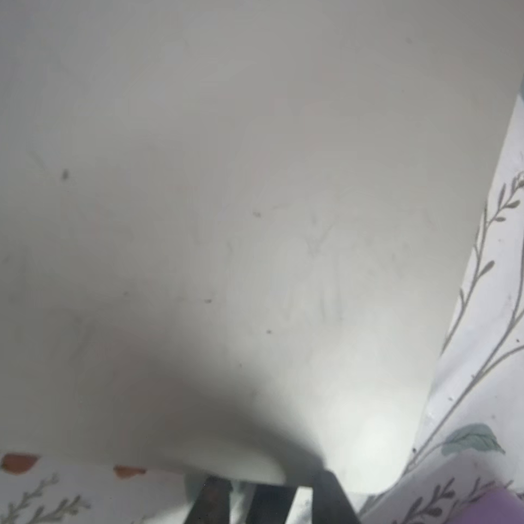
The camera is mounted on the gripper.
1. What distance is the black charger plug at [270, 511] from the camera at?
93 mm.
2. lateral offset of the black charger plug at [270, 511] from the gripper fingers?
Left by 3 mm.
